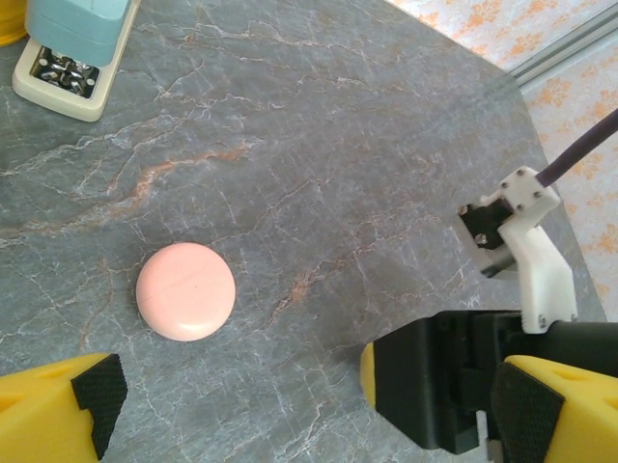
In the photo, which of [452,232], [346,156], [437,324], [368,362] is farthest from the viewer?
[452,232]

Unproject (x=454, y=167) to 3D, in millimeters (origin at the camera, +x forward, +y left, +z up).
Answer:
(430, -170, 74)

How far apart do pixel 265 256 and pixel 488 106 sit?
472mm

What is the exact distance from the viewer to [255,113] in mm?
276

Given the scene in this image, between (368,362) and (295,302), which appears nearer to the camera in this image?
(368,362)

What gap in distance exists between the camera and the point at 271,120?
28.3 centimetres

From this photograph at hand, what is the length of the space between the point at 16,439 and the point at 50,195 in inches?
5.98

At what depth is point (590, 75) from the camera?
641 millimetres

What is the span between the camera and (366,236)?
0.998 feet

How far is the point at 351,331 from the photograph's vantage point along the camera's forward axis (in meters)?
0.26

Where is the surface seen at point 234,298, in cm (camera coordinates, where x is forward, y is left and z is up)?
(20.1, 3.7, -3.5)

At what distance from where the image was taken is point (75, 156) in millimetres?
193

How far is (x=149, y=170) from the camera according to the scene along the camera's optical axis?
214 mm

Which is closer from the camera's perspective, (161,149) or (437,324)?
(437,324)

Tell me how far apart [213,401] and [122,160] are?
0.14 metres

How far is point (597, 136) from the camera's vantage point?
0.15 m

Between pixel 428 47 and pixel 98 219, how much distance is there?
467 millimetres

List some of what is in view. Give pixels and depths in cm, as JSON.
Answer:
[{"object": "pink case", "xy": [185, 290], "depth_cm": 18.3}]
